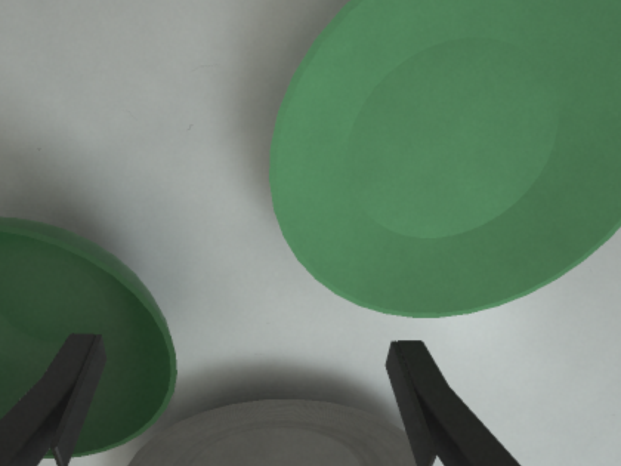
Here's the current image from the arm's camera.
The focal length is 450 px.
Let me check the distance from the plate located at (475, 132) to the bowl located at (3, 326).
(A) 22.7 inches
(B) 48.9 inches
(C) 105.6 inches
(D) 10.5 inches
D
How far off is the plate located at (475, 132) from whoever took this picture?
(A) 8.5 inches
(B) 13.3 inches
A
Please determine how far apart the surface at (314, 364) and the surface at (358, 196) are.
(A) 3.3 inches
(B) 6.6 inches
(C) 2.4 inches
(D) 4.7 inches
D
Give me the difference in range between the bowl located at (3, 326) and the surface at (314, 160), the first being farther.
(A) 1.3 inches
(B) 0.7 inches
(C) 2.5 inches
A
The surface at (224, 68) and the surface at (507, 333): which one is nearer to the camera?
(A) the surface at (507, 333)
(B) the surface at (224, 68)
B
